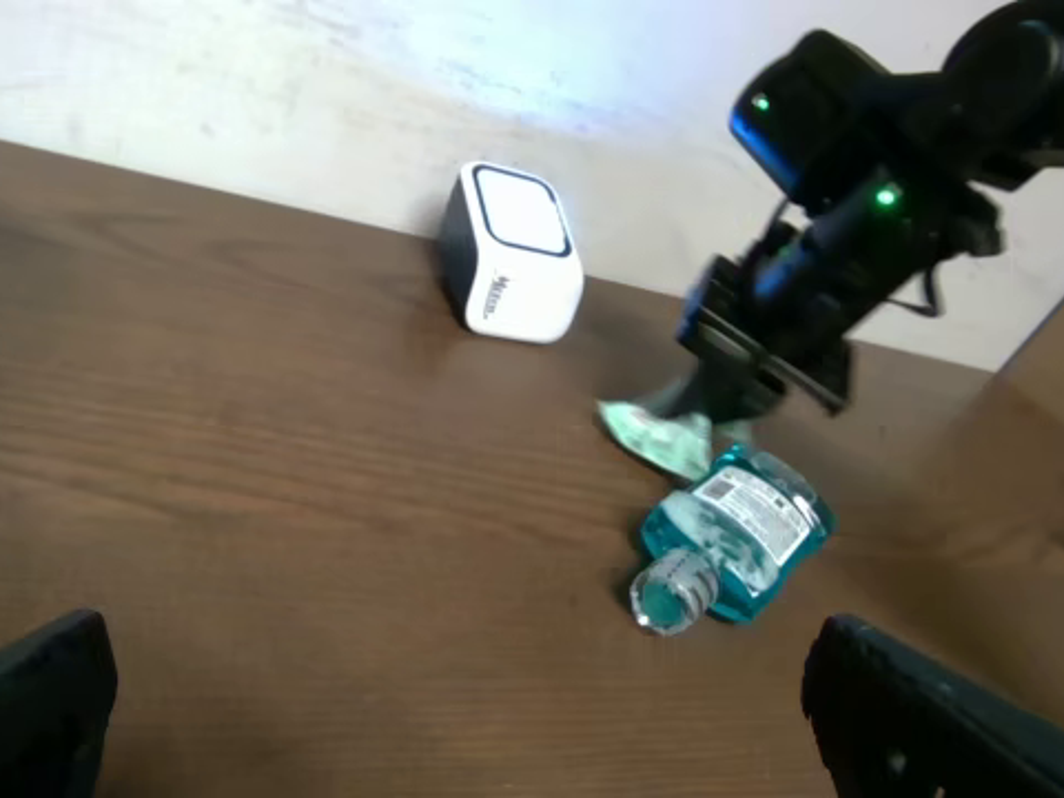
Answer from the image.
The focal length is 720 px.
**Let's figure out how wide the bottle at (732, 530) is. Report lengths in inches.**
2.7

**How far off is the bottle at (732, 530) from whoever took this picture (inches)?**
14.4

